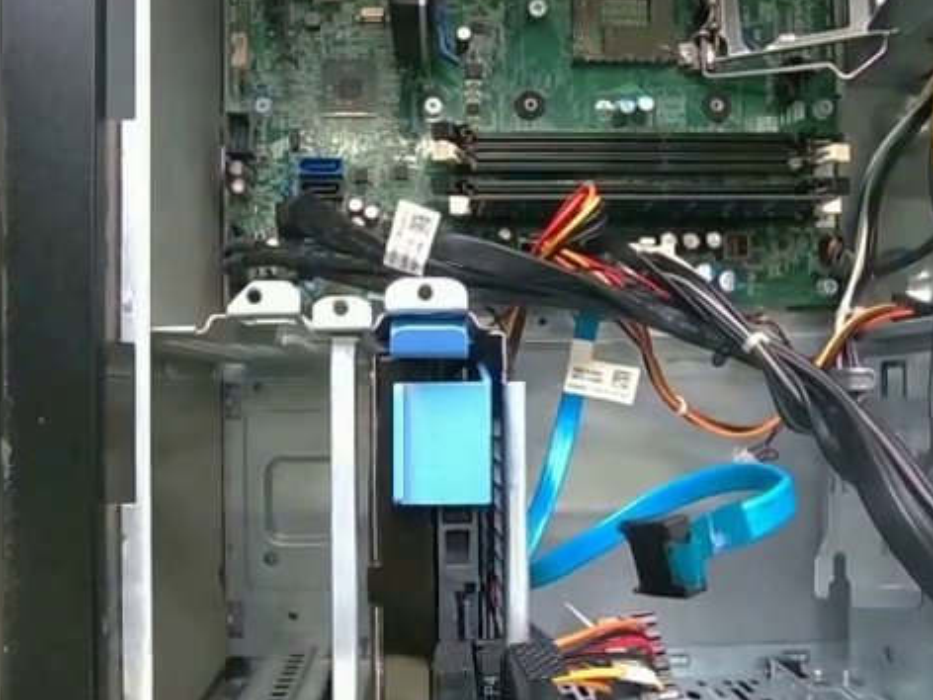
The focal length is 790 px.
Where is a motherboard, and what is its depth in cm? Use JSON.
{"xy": [461, 54], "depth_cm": 31.0}
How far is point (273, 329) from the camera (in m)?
0.185
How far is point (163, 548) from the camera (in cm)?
23.2
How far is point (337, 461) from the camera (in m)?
0.169
